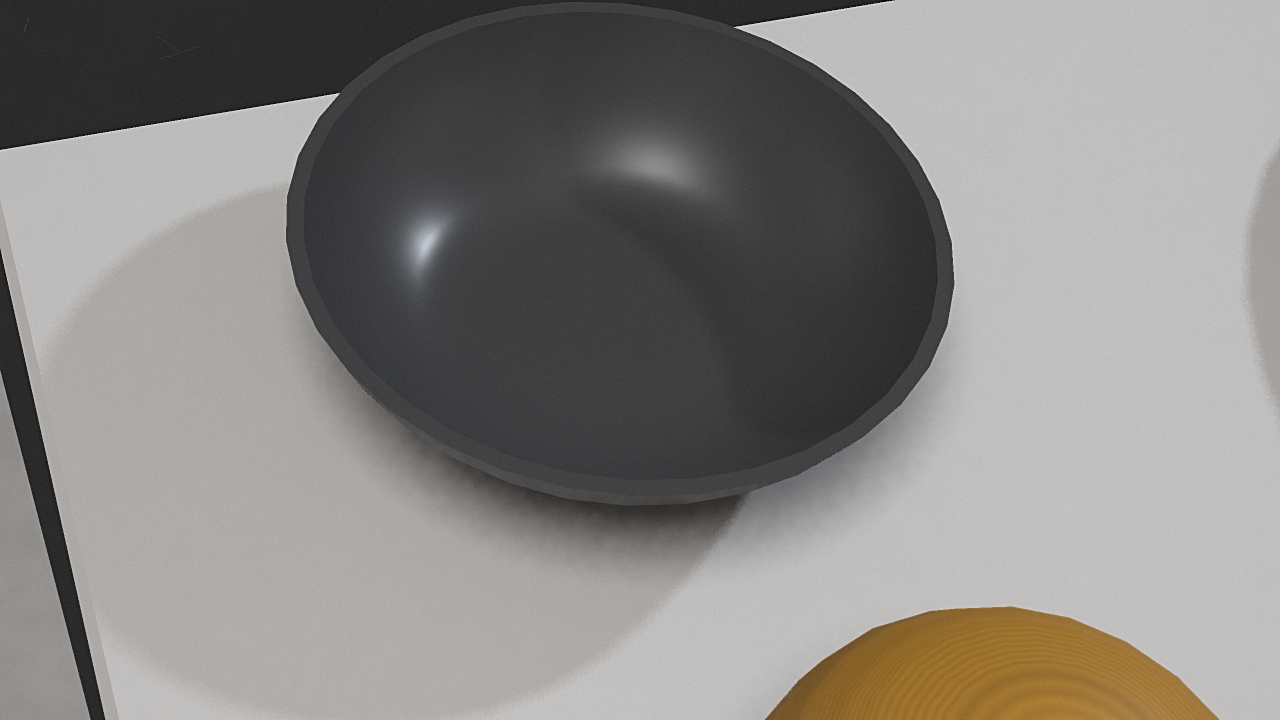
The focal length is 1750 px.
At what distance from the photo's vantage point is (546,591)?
0.975 ft

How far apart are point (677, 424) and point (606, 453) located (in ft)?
0.050

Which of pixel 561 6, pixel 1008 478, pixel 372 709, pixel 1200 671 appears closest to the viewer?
pixel 372 709

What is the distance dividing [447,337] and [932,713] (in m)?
0.138

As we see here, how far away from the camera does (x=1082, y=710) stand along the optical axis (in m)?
0.216

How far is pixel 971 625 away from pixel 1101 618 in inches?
3.41

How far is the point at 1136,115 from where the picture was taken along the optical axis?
39.4 cm

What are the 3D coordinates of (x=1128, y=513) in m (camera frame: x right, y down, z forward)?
(0.090, 0.028, 0.323)

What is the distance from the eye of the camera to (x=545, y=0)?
20.74 inches

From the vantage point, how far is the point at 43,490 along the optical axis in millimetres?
617

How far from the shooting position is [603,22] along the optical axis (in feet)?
1.138

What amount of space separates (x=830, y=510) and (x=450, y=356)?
0.245 feet

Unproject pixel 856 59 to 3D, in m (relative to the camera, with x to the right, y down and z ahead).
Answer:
(0.049, -0.068, 0.395)

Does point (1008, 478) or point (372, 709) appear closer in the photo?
point (372, 709)

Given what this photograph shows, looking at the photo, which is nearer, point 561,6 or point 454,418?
point 454,418

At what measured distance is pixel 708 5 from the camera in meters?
0.554

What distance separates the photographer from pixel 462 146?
1.125 ft
